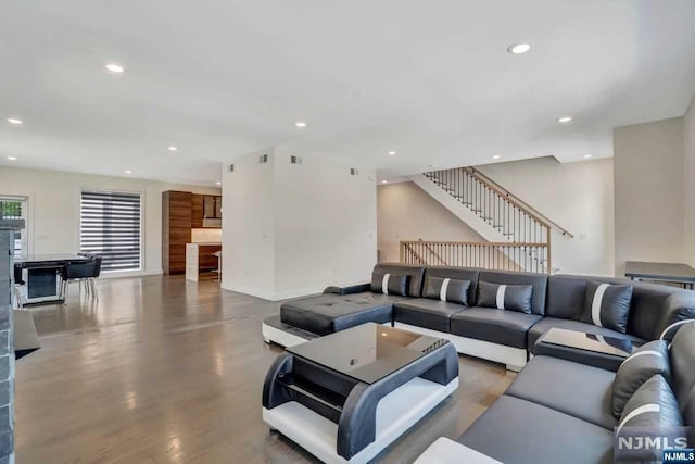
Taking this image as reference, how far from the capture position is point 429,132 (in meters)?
5.33

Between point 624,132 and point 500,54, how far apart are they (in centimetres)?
339

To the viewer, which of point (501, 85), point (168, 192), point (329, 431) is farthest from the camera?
point (168, 192)

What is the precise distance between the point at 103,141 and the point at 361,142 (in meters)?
4.41

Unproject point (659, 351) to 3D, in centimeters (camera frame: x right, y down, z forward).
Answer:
(157, 60, 170)

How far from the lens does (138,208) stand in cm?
984

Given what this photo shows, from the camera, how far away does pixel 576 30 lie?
2602 millimetres

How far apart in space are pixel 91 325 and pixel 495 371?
5.07m

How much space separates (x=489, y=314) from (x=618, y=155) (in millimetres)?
3606

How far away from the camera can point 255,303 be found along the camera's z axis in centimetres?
591

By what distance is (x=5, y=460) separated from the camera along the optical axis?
50.0 inches

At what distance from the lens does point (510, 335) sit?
3.02 metres

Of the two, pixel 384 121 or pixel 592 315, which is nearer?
pixel 592 315

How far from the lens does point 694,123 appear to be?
12.6 feet

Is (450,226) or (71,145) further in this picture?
(450,226)

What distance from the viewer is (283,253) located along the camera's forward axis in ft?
20.7

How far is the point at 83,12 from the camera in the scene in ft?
7.75

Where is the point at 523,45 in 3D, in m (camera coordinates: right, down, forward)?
(1.46, -1.55, 2.80)

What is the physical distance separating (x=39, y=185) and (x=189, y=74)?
770 cm

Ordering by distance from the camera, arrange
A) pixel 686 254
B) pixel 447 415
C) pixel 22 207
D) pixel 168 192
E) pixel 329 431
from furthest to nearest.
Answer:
pixel 168 192 > pixel 22 207 > pixel 686 254 > pixel 447 415 > pixel 329 431

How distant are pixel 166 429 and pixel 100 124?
14.8ft

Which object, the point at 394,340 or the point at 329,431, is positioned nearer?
the point at 329,431

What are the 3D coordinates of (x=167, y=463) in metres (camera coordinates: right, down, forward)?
(-1.00, 1.28, 1.87)
